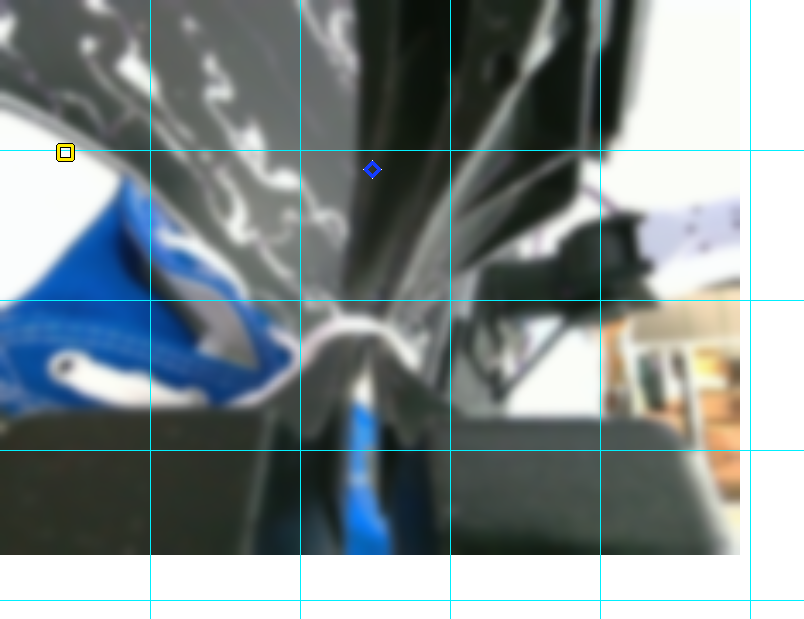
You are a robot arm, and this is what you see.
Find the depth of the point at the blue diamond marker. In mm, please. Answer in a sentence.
From the lens, the point at the blue diamond marker is about 141 millimetres away.

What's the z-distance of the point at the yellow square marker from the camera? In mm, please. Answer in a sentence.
The camera sees the point at the yellow square marker at a depth of 128 millimetres.

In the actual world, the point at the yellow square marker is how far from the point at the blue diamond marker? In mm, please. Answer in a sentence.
A straight line from the point at the yellow square marker to the point at the blue diamond marker would be 89 millimetres long.

